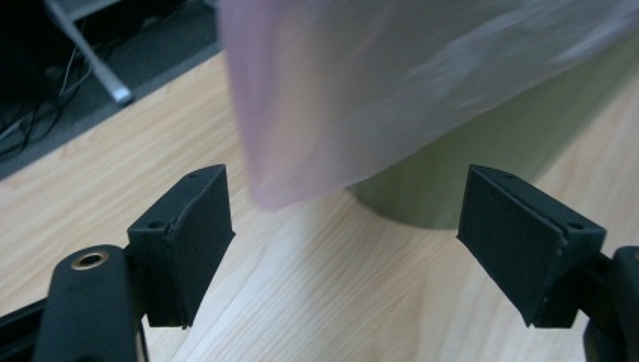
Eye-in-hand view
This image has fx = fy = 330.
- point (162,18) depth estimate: 75.5 in
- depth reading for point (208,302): 8.5 in
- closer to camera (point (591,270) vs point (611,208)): Point (591,270)
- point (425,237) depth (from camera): 8.9 in
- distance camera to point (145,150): 12.2 in
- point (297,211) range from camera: 9.9 in
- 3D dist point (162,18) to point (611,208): 88.9 in
